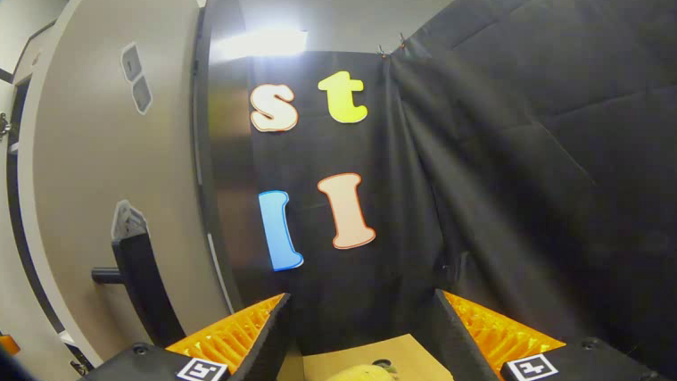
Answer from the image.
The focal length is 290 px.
Query: If I'm looking through this camera, how far away is point column 341, row 307?
Result: 98 centimetres
Query: Compute the norm of the vector from point column 412, row 203 to point column 330, row 346.
Result: 71 centimetres
Query: I'd like the distance from the camera to point column 588, row 149.
Result: 41 centimetres
